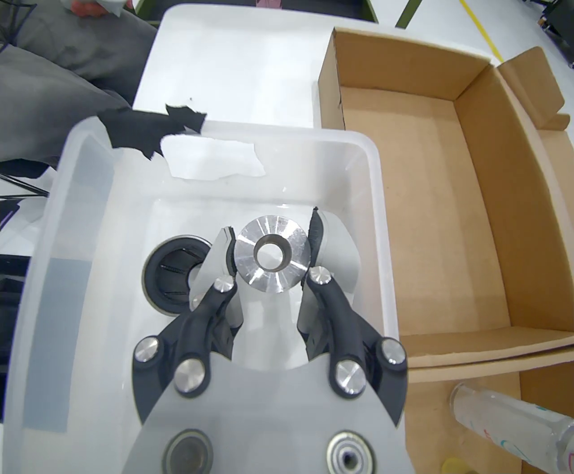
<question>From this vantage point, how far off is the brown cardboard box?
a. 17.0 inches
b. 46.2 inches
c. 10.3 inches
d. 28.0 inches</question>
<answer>c. 10.3 inches</answer>
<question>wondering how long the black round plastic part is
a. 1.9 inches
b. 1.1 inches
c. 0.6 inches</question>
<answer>a. 1.9 inches</answer>
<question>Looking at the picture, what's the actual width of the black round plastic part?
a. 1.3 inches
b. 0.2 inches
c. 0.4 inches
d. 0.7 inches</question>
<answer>a. 1.3 inches</answer>
